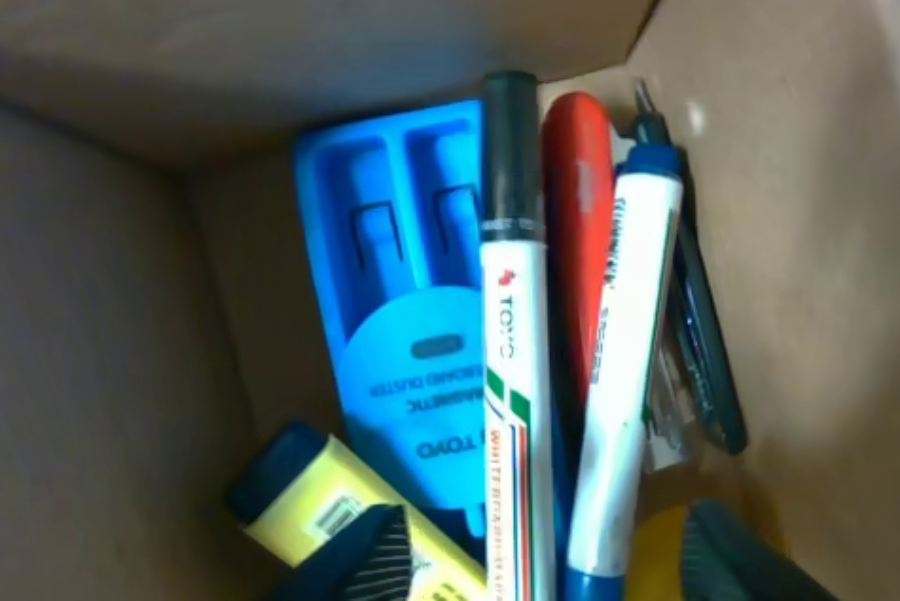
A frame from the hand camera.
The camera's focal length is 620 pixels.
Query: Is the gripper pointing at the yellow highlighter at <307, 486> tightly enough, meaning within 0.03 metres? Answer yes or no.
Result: No.
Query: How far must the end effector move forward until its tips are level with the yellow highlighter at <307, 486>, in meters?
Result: Moving straight along its axis, the tool tip reaches the level of the yellow highlighter at <307, 486> after 0.029 metres.
